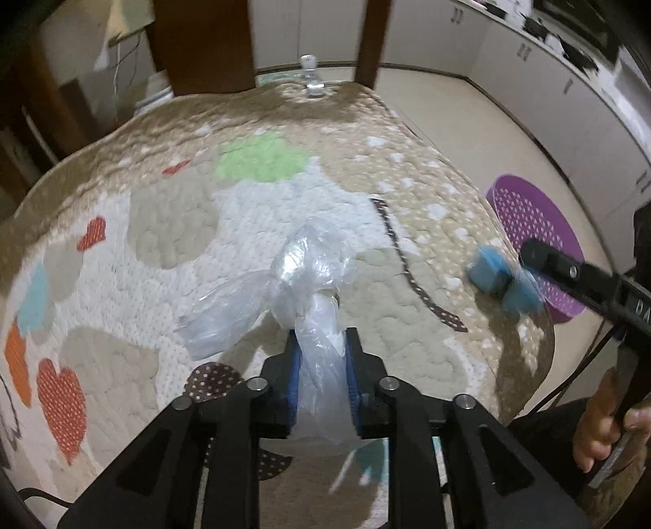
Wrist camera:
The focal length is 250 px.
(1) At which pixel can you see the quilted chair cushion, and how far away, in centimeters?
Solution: column 171, row 212, 17.8 cm
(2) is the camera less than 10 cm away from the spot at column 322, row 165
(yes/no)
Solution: no
